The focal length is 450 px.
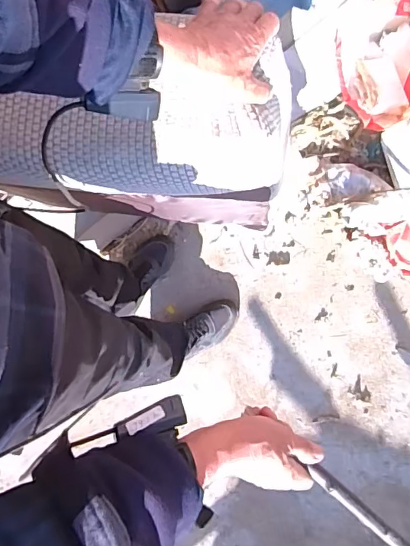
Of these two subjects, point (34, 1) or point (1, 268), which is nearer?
point (34, 1)

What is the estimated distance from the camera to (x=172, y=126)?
1.576ft

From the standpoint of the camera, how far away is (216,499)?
1.283 m

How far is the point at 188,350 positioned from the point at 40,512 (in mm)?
840

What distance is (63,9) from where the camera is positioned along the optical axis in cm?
29.4

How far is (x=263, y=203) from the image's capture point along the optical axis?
2.395 feet

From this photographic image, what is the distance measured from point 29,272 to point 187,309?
79.0cm

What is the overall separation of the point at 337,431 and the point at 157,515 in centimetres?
95.9

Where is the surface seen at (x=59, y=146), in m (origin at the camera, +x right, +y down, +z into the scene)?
(-0.160, -0.146, 0.508)

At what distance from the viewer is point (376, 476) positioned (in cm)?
123.1

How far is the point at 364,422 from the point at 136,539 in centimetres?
98.1

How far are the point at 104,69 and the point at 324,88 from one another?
3.216 feet

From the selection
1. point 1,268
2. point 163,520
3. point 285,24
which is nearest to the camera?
point 163,520

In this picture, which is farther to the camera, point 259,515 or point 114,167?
point 259,515

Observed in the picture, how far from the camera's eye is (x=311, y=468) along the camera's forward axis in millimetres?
532

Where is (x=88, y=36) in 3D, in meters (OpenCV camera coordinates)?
(-0.082, -0.172, 0.315)

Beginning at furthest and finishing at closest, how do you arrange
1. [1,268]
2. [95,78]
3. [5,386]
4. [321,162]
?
[321,162]
[5,386]
[1,268]
[95,78]

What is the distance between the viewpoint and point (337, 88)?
46.77 inches

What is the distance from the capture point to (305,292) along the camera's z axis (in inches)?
49.28

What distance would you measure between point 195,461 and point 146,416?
6.3 centimetres

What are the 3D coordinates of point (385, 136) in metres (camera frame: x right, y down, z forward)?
(0.487, -0.374, 1.136)

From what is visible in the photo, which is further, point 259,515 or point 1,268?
point 259,515

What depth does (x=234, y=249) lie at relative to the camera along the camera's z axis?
128.3 cm
